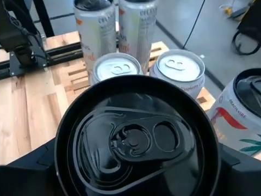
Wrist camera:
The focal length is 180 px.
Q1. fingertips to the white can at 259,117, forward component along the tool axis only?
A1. 1.3cm.

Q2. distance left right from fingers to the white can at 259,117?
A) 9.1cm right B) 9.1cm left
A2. A

